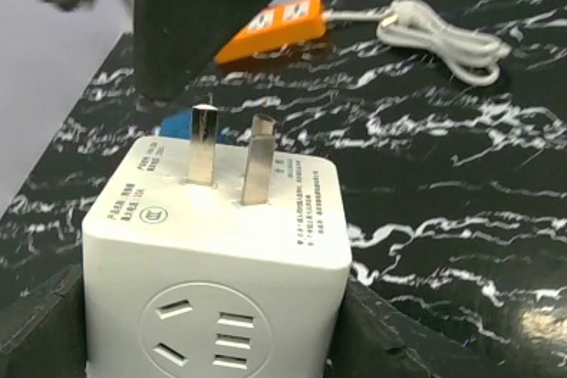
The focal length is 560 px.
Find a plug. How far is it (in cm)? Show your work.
Pixel: (220, 255)
Edges: (84, 251), (343, 292)
Size in the image = sqrt((343 - 84)**2 + (292 - 251)**2) = 262 px
Physical size ~ 5.6 cm
Distance = focal length * physical size / size in the image = 560 * 5.6 / 262 = 12.0 cm
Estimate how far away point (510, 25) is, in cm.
59.9
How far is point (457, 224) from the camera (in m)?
0.480
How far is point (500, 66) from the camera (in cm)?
56.9
